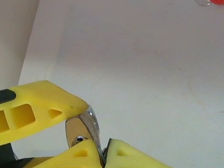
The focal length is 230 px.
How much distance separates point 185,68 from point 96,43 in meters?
0.19

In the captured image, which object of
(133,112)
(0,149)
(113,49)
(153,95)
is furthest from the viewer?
(113,49)

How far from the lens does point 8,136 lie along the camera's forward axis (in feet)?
0.37

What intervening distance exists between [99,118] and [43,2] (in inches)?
18.67

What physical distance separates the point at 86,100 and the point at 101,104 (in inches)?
1.80

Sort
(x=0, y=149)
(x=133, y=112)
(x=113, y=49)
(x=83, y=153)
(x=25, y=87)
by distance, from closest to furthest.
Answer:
1. (x=83, y=153)
2. (x=25, y=87)
3. (x=0, y=149)
4. (x=133, y=112)
5. (x=113, y=49)

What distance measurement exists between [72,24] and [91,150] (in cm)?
43.4

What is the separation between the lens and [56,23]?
0.56 meters

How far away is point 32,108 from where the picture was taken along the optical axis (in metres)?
0.11

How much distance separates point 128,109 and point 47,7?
1.524 ft

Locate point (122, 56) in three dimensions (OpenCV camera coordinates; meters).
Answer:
(0.015, -0.040, 0.334)

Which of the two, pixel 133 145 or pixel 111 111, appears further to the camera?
pixel 111 111

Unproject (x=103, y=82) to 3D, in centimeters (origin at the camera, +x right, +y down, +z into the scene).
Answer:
(-1.3, -0.3, 35.8)

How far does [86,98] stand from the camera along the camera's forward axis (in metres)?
0.39

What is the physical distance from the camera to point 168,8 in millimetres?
282

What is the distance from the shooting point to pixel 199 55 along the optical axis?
0.780ft

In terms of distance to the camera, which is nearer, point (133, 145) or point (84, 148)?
point (84, 148)

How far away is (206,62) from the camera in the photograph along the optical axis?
0.23m

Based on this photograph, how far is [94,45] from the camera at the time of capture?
15.75 inches

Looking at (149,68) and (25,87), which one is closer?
(25,87)

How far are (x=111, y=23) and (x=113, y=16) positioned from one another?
11 mm

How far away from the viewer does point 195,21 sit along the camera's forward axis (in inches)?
9.79

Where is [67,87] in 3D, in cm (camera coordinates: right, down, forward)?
(-8.6, 0.7, 44.7)
